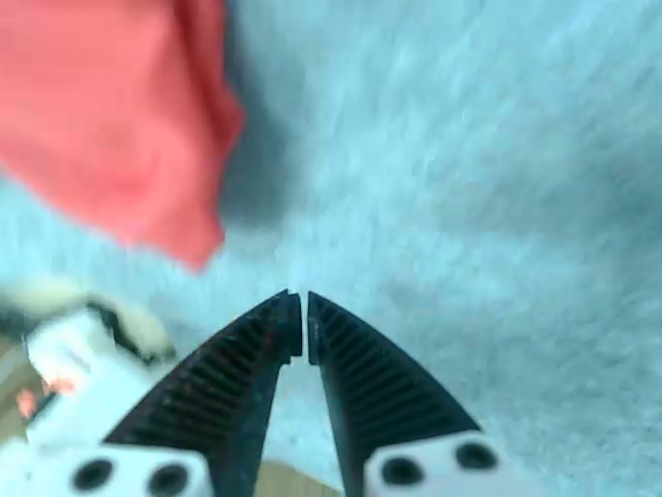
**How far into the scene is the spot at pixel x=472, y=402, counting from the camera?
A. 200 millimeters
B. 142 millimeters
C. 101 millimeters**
A

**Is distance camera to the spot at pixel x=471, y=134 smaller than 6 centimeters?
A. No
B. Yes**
A

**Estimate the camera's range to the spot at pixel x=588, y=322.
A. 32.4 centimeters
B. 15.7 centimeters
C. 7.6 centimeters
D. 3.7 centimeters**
B

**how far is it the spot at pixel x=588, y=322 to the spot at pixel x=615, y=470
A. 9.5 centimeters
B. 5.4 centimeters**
A

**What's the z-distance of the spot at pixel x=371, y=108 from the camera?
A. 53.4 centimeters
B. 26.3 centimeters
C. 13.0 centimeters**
C

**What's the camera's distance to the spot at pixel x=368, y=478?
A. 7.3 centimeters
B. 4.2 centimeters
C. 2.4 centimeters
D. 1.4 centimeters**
A

